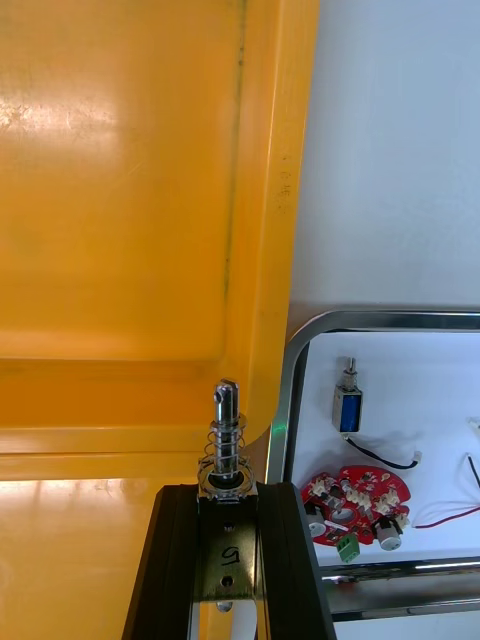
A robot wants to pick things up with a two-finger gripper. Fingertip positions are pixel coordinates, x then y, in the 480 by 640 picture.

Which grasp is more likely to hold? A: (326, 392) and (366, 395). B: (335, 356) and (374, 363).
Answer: A

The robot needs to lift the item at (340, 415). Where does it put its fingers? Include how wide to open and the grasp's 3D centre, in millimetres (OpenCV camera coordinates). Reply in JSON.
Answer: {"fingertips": [[320, 394], [371, 393]], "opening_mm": 38, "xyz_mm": [80, 58, 272]}

